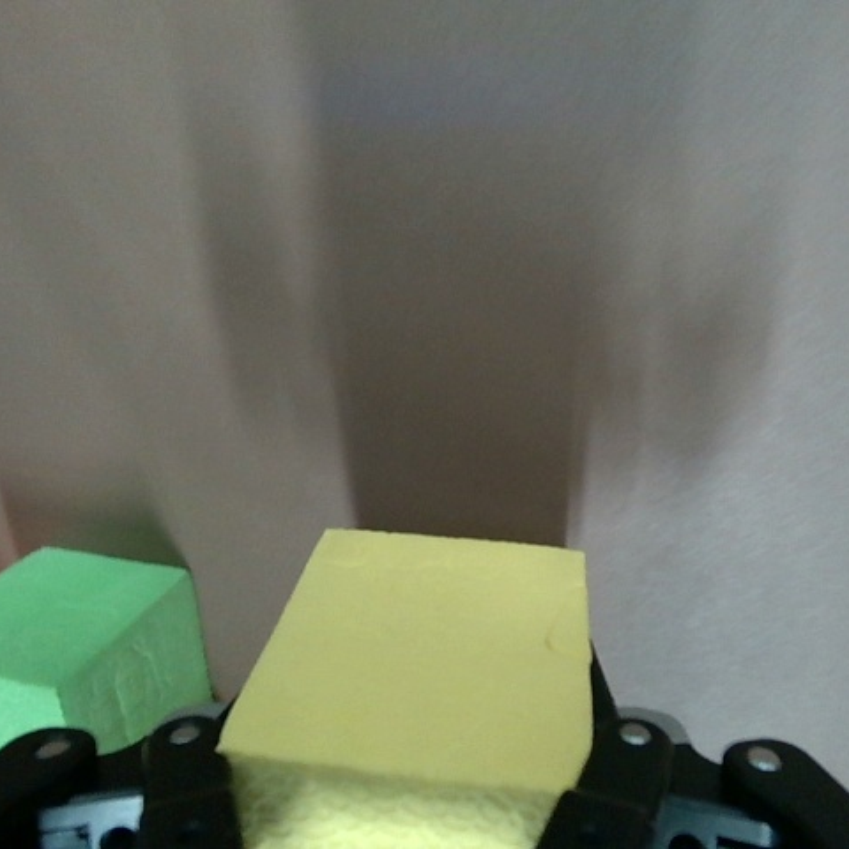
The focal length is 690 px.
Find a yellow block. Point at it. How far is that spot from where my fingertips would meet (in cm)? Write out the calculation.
Where the fingertips would meet: at (438, 691), depth ≈ 16.4 cm
Yellow block: at (427, 658), depth ≈ 12.2 cm
Forward = object depth - fingertip depth = 12.2 - 16.4 = -4.2 cm
Right of the fingertips ≈ 0.1 cm
Down from the fingertips ≈ -2.2 cm
Distance = √(forward² + right² + down²) = √((-4.2)² + 0.1² + (-2.2)²) = 4.7 cm
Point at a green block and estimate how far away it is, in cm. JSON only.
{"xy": [80, 641], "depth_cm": 19.6}
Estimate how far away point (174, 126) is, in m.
0.178
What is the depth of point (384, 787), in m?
0.101
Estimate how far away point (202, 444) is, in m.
0.211
